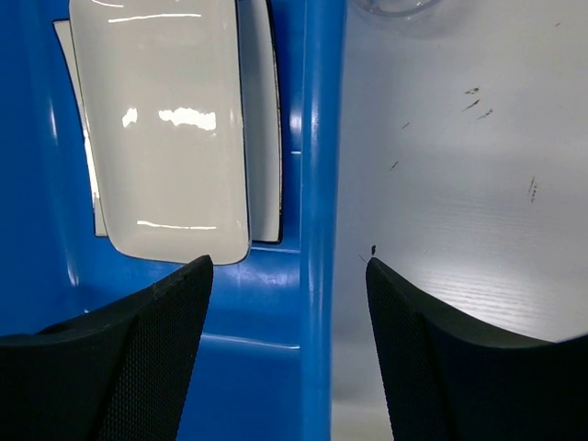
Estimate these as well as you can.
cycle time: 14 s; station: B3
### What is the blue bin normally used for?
Holding or storing things

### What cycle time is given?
14 s

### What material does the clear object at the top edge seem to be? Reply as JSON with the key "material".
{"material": "clear glass or plastic"}

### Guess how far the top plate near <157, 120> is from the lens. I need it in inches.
The camera is separated from the top plate near <157, 120> by 12.5 inches.

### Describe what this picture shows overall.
Looking down, the view shows a blue plastic bin on the left with a stack of pale, rounded rectangular plates or trays inside it. To the right is a light, scuffed surface with part of a clear object at the top edge. Two dark gripper fingers reach in from the bottom.

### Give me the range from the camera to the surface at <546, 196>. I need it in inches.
The depth of the surface at <546, 196> is 12.1 inches.

